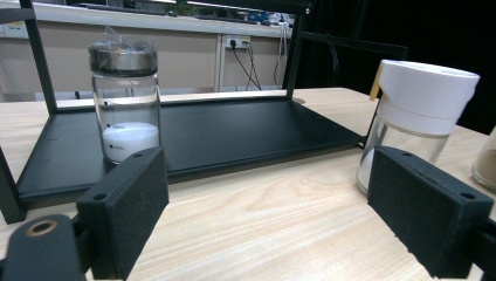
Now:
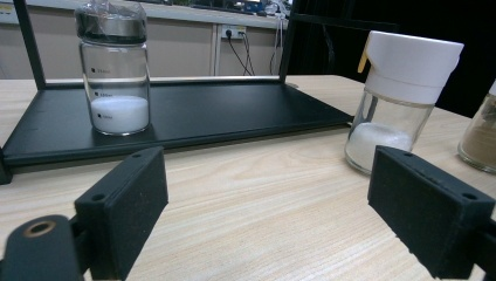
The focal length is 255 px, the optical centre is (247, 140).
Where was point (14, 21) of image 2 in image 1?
[24, 36]
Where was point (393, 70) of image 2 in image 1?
[407, 102]
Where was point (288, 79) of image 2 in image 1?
[295, 93]
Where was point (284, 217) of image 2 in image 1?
[299, 254]
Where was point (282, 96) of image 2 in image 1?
[290, 115]
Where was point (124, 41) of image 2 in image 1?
[136, 74]
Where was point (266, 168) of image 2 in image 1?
[277, 196]
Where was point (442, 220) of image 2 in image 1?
on the gripper
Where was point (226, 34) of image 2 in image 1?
[230, 44]
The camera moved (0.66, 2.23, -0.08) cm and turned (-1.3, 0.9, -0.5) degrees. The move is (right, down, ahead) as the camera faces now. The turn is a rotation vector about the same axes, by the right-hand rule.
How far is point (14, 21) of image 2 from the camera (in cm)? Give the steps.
Match in image 1: (24, 36)
Lens distortion: small
Without the rotation = (24, 36) rotated by (1.3, -0.9, 0.5) degrees = (16, 26)
Shift in y = 26 - 21 = 5 px, too small to triangulate
Estimated depth ≈ 118.4 cm
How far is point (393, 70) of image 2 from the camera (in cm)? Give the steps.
Match in image 1: (407, 102)
Lens distortion: small
Without the rotation = (407, 102) rotated by (1.3, -0.9, 0.5) degrees = (402, 98)
Shift in y = 98 - 70 = 28 px
Pixels from centre = 98 - 140 = -42 px
Depth = (focal length × move down - pixels from centre × move ahead) / shift = (255 × 2.23 - (-42) × (-0.08)) / 28 = (568.65 - 3.36) / 28 = 565.29 / 28 = 20.2 cm
